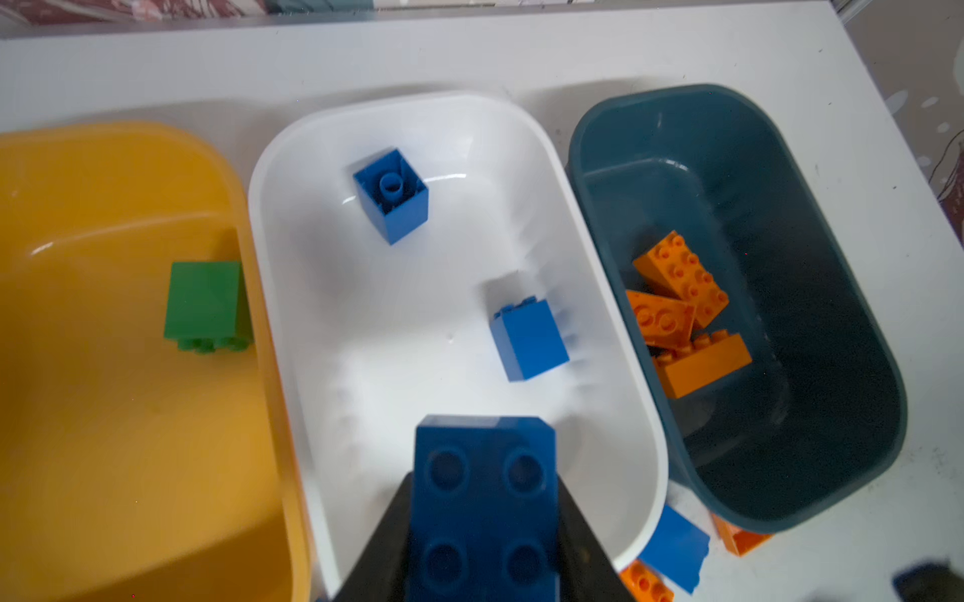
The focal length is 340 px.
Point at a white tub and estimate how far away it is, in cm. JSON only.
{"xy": [379, 314], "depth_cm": 21.9}
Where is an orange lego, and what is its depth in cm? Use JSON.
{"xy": [671, 268], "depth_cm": 24.6}
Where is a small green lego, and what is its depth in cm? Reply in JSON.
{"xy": [209, 316], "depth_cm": 17.4}
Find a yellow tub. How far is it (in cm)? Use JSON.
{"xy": [152, 504], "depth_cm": 17.7}
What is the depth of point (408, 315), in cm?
22.2
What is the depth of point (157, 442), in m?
0.183
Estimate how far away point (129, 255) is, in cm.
20.1
